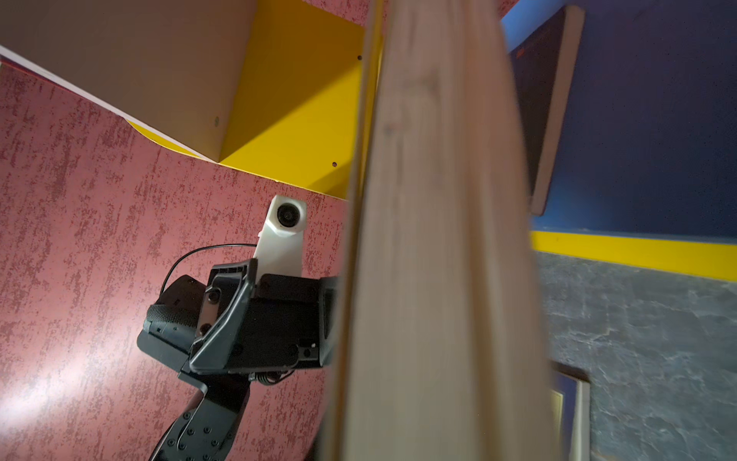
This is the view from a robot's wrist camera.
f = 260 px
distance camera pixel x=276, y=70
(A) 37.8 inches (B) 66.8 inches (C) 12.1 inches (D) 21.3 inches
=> C
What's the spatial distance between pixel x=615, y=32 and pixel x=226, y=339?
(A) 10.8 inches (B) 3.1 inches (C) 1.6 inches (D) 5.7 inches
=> A
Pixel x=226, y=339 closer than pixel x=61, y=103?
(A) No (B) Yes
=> B
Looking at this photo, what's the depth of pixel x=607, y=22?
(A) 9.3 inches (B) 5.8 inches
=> B
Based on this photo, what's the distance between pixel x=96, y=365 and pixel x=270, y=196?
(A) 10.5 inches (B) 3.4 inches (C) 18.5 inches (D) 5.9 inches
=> C
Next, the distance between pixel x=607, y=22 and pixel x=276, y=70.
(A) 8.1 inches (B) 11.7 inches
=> B
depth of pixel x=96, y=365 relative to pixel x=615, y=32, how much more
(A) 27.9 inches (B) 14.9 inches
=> B
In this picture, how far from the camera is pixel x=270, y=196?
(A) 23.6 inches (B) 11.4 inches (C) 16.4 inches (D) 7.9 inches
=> A
